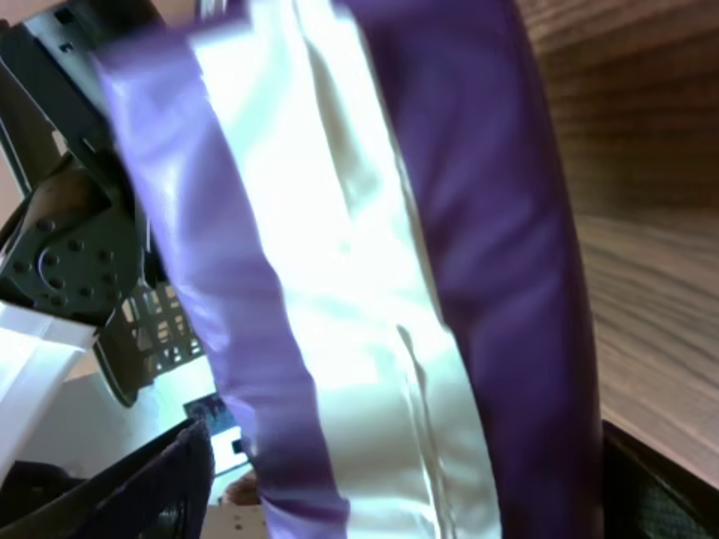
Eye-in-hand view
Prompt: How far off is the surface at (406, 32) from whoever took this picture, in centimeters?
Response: ~6.0 centimeters

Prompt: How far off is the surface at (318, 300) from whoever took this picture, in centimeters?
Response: ~7.0 centimeters

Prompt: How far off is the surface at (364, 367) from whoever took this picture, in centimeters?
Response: ~7.0 centimeters

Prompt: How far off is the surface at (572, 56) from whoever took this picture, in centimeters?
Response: ~17.4 centimeters

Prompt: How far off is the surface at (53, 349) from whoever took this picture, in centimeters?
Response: ~27.5 centimeters

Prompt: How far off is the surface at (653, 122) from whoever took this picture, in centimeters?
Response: ~15.1 centimeters

